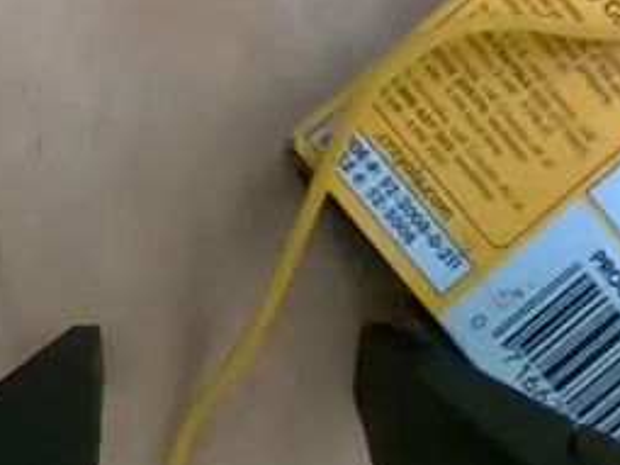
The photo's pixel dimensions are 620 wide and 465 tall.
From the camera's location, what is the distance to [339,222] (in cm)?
10.9

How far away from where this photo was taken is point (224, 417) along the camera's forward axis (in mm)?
108

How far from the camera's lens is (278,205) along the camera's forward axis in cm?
10.7

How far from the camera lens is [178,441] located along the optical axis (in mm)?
106

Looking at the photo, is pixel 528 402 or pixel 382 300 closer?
pixel 528 402

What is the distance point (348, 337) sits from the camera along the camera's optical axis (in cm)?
11.0

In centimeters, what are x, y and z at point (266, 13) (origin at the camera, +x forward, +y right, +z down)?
(10.6, -0.6, -2.9)

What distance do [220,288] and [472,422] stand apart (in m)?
0.04

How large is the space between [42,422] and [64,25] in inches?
2.17

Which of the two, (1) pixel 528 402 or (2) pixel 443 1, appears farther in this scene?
(2) pixel 443 1

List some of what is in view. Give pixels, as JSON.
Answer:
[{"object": "rubber band strand", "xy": [222, 378]}]

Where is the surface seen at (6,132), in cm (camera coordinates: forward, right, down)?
(10.1, -4.1, -1.3)

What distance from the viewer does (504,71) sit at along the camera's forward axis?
0.331 ft

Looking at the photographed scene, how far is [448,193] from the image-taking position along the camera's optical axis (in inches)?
3.94

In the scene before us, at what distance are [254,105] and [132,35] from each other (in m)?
0.02

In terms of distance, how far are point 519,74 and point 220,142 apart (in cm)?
3.8

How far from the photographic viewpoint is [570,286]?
4.04 inches
